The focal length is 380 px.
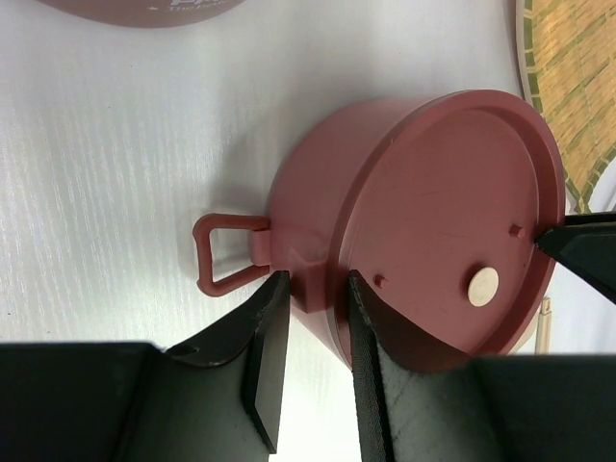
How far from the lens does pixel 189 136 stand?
163 mm

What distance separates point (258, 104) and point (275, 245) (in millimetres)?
66

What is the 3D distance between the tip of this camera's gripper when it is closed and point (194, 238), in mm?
61

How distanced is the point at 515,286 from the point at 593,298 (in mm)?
264

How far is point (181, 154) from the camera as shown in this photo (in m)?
0.16

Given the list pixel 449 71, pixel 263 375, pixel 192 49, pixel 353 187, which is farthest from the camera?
pixel 449 71

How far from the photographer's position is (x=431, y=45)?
21.2 cm

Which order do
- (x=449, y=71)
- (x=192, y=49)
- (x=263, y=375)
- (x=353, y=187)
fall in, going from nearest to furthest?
1. (x=263, y=375)
2. (x=353, y=187)
3. (x=192, y=49)
4. (x=449, y=71)

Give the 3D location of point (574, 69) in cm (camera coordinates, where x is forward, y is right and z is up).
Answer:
(27.6, 19.4, 12.0)

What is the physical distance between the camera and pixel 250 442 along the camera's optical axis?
73 mm

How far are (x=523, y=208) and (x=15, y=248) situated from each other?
0.23m

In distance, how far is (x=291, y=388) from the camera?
22.6 centimetres

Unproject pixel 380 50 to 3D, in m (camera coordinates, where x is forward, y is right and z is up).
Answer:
(0.197, 0.036, 0.096)

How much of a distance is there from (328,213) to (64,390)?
0.11 m

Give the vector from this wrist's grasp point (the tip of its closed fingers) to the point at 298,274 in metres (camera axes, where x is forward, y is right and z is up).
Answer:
(-0.012, -0.006, 0.003)

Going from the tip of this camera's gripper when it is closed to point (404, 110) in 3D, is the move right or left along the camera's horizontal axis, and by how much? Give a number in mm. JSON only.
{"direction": "right", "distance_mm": 34}

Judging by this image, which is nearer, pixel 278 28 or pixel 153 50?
pixel 153 50

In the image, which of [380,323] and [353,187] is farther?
[353,187]

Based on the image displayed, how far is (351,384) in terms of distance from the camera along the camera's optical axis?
25.1 cm

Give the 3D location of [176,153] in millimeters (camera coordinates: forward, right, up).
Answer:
(163, -59, 34)

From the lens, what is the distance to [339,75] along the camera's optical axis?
0.623ft

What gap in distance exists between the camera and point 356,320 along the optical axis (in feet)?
0.34

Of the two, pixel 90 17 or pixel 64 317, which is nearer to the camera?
pixel 90 17

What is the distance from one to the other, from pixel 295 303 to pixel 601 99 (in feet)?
1.04

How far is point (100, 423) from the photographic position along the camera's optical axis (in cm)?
3.0

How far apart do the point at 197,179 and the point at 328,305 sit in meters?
0.08

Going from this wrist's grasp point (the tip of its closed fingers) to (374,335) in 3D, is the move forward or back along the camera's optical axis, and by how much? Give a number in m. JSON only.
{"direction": "back", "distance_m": 0.066}
